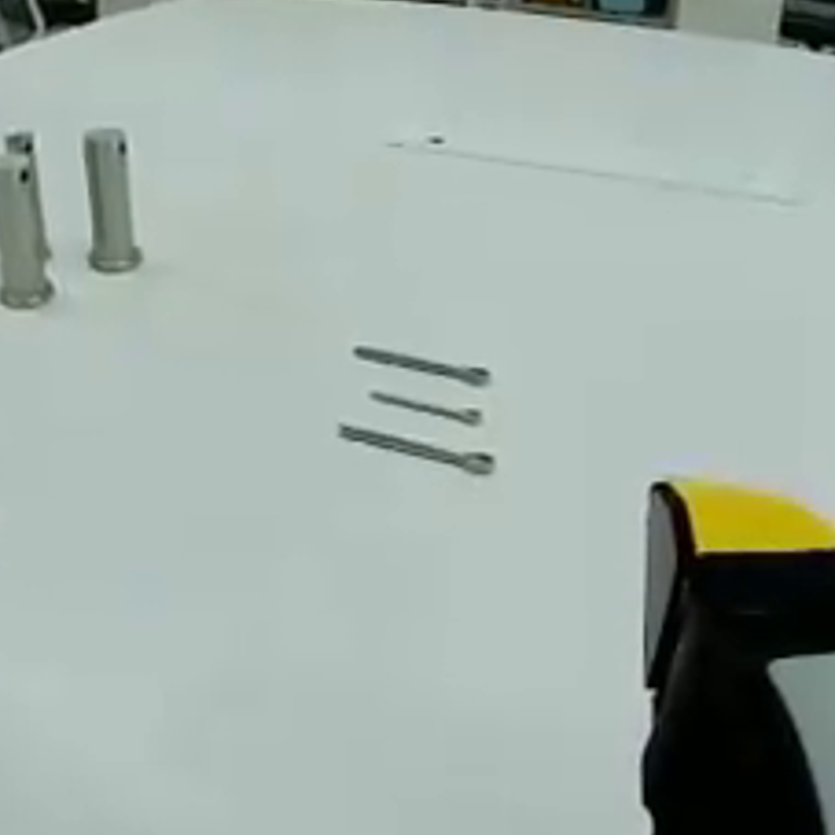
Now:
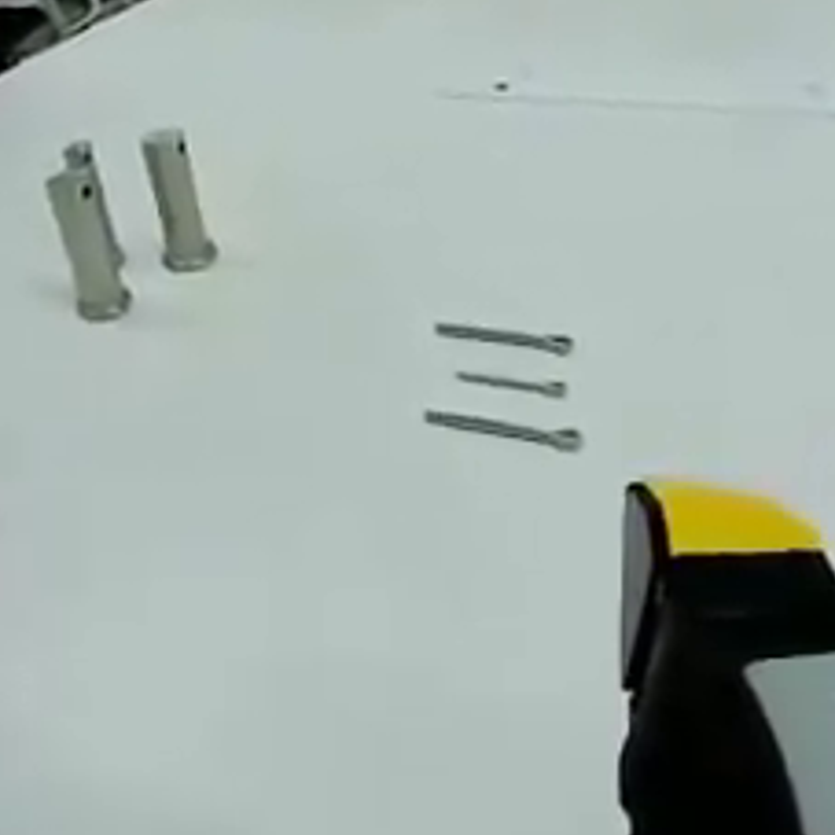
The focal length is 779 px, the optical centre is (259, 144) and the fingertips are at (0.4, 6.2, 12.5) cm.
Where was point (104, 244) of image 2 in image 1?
[34, 235]
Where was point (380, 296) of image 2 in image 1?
[302, 317]
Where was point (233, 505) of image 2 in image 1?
[142, 496]
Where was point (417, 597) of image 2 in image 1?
[326, 600]
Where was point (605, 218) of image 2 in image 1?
[529, 268]
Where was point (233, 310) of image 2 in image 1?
[156, 314]
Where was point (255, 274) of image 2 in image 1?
[180, 282]
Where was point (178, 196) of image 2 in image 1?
[112, 197]
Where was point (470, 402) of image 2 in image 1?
[386, 421]
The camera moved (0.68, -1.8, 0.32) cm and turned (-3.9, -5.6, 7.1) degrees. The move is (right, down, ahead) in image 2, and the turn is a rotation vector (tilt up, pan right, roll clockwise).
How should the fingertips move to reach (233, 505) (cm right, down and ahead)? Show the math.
Same point in image 1: (142, 496)
Lens distortion: significant, but it mostly cancels in the depth
With the camera's turn undone = (142, 496) rotated by (3.9, 5.6, -7.1) degrees = (260, 438)
Parallax in y = 438 - 505 = -67 px
Pixels from centre = 438 - 144 = 294 px
Depth = (focal length * move down - pixels from centre * move ahead) / parallax = (779 * (-1.8) - 294 * 0.32) / (-67) = (-1402.2 - 94.08) / (-67) = -1496.28 / (-67) = 22.3 cm
Right of the camera ~ -0.8 cm
Down from the camera ~ 11.3 cm
From the fingertips = (right, down, depth) - fingertips = (-0.8, 11.3, 22.3) - (0.4, 6.2, 12.5) = (-1.2, 5.1, 9.8) cm
Between the fingers? no
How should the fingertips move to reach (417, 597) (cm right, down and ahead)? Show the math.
Same point in image 1: (326, 600)
Lens distortion: too large to triangulate
Depth ~ 18.2 cm
Right of the camera ~ 4.3 cm
Down from the camera ~ 12.3 cm
From the fingertips = (right, down, depth) - fingertips = (4.3, 12.3, 18.2) - (0.4, 6.2, 12.5) = (3.9, 6.1, 5.7) cm
Between the fingers? no
